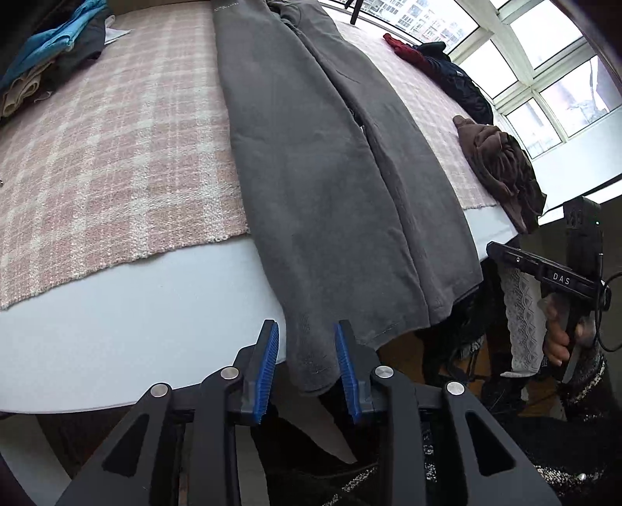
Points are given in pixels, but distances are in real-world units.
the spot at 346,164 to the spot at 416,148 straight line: 122mm
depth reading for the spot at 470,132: 292mm
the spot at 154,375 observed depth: 105mm
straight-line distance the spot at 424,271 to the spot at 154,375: 202mm
